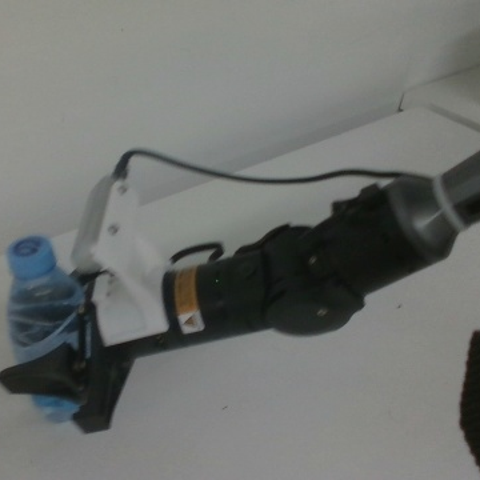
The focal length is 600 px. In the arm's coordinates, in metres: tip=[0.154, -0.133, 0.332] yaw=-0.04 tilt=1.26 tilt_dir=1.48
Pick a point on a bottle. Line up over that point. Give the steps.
Bottle: at (39, 314)
Spot straight below the gripper: below the picture
Offset right in the picture ≈ -0.090 m
Offset up in the picture ≈ 0.223 m
Picture right, in the arm's axes = (cos(yaw), sin(yaw)) = (cos(-0.04), sin(-0.04)) = (0.999, -0.040)
Picture up, in the arm's axes = (-sin(yaw), cos(yaw)) = (0.040, 0.999)
Move = offset right · picture right + offset up · picture up = -0.090 · (0.999, -0.040) + 0.223 · (0.040, 0.999) = (-0.081, 0.226) m
New position = tip + move = (0.154, -0.133) + (-0.081, 0.226) = (0.073, 0.093) m
Distance to move = √((-0.081)² + 0.226²) = 0.240 m
Lined up before the move (within 0.02 m)? 0.240 ≥ 0.02, so no
